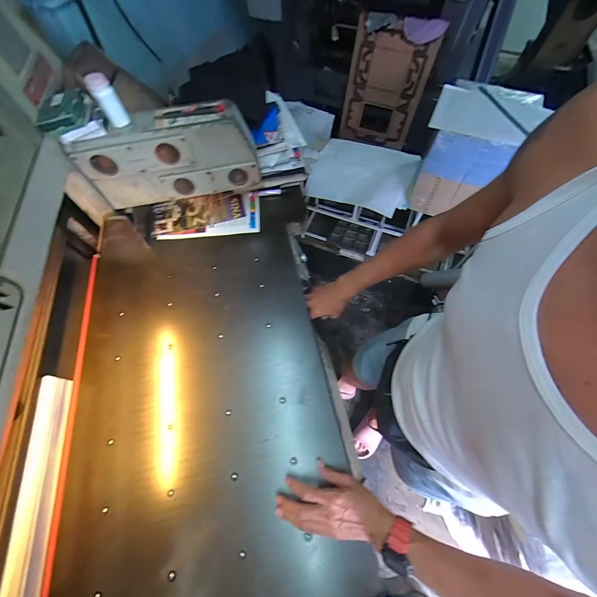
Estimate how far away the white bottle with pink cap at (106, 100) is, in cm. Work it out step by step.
Endpoints: (89, 73), (125, 126)
Real size ≈ 12.5 cm
Size in pixels = √((125 − 89)² + (126 − 73)²) = 64 px
Focal length ≈ 260 px
Distance = focal length × real size / size in pixels = 260 × 12.5 / 64 = 50.8 cm
